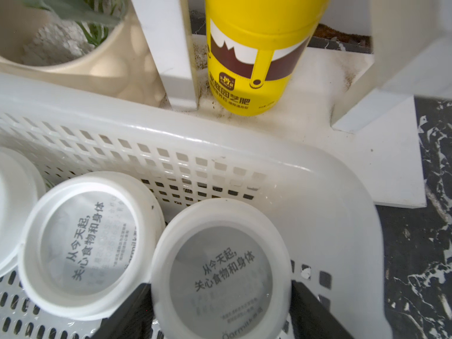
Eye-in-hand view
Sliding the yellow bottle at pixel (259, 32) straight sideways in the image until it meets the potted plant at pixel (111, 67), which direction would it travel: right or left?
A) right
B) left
B
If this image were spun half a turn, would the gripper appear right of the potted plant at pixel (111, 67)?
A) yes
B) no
B
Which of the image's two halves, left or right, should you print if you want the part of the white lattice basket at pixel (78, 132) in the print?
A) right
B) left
B
